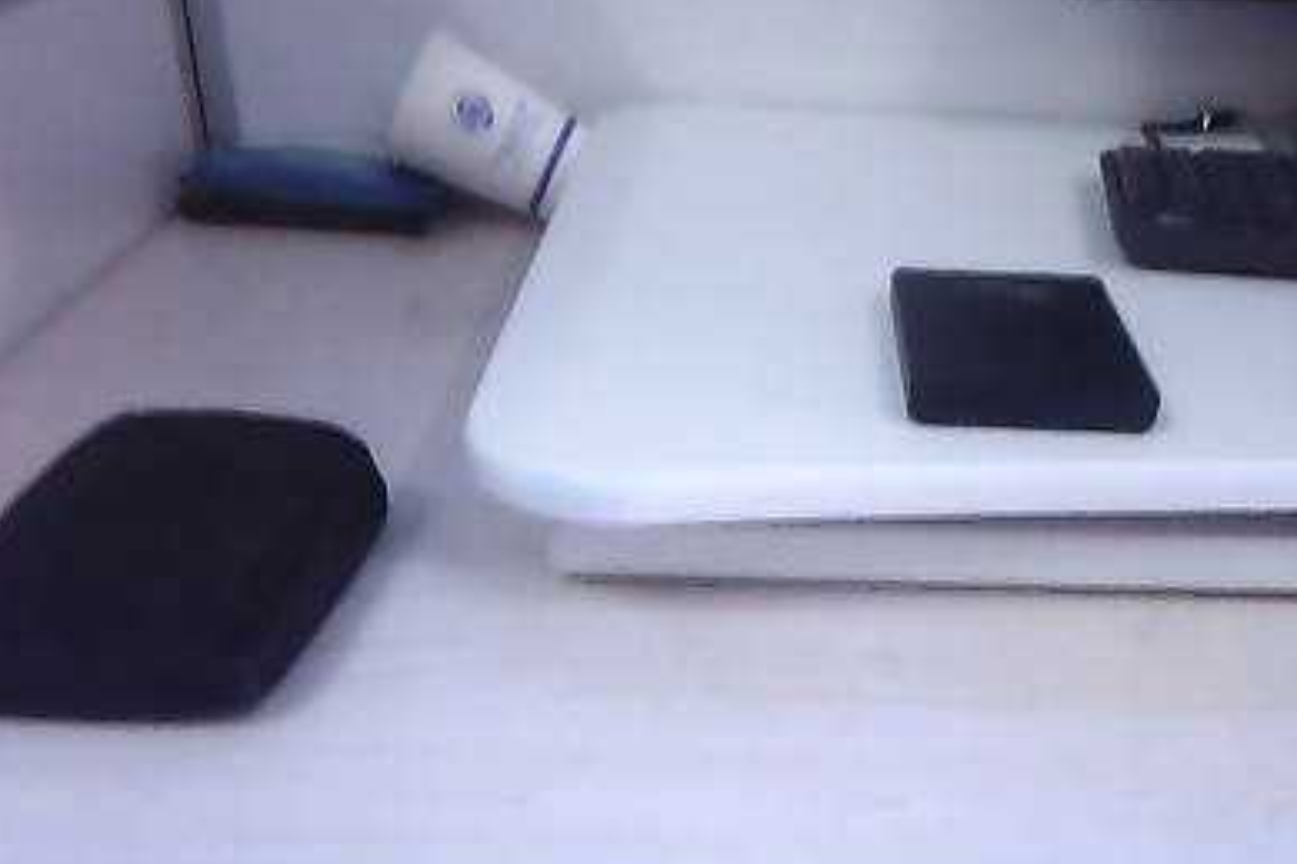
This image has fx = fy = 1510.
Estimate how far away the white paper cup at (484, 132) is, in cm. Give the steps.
Real size ~ 6.4 cm
Endpoints: (460, 187), (510, 75)
Size in the image = sqrt((510 - 460)**2 + (187 - 75)**2) = 123 px
Depth = focal length * real size / size in the image = 1510 * 6.4 / 123 = 78.6 cm
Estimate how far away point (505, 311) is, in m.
0.712
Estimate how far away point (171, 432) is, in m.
0.518
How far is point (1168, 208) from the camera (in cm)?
63.6
